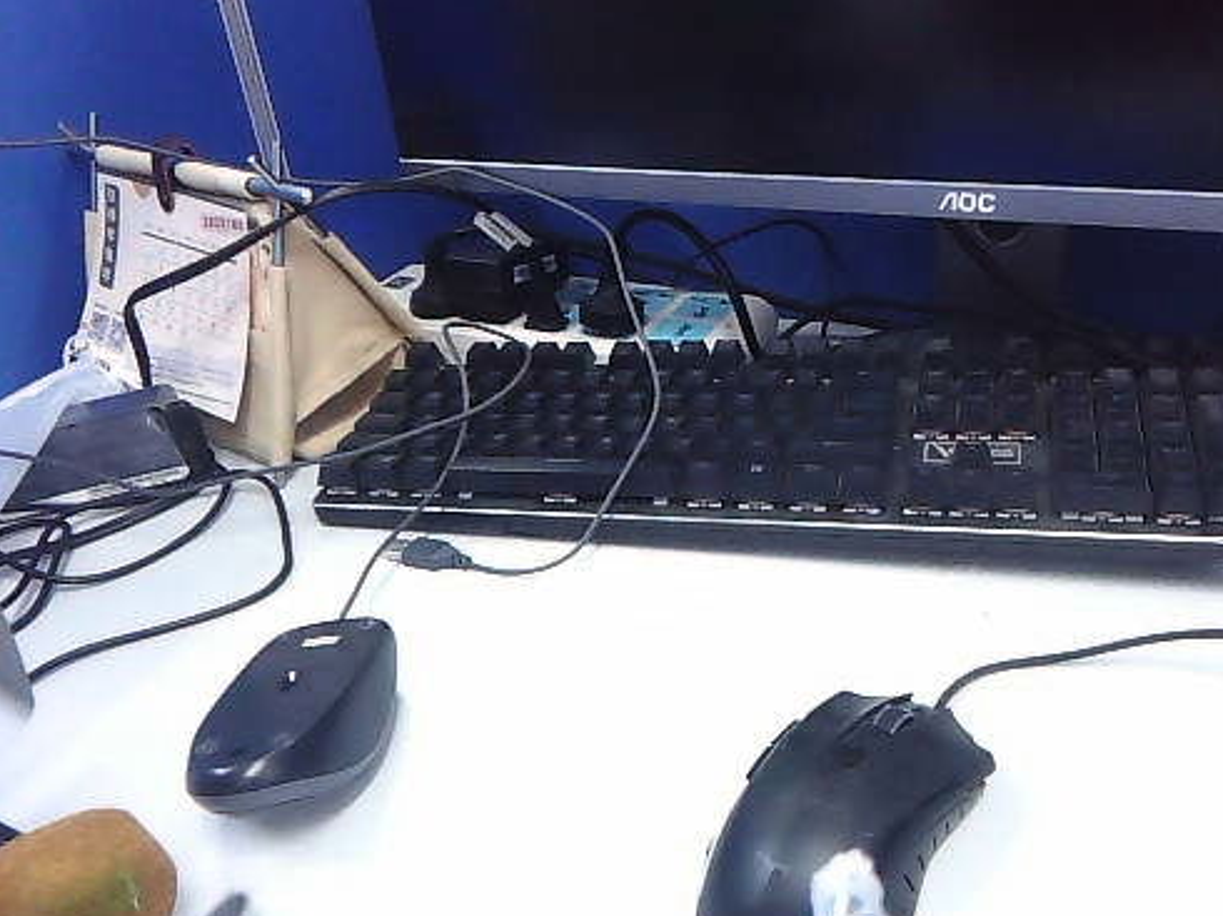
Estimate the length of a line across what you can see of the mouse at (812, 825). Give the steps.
True size ~ 5.9 cm
Opposite edges: (746, 789), (920, 883)
Size in pixels = sqrt((920 - 746)**2 + (883 - 789)**2) = 198 px
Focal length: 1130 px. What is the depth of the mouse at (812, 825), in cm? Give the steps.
Distance = focal length * true size / size in pixels = 1130 * 5.9 / 198 = 33.7 cm
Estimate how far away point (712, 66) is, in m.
0.51
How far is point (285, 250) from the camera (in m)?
0.58
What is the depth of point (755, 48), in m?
0.50
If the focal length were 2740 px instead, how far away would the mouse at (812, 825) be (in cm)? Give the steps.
Distance = focal length * true size / size in pixels = 2740 * 5.9 / 198 = 81.6 cm
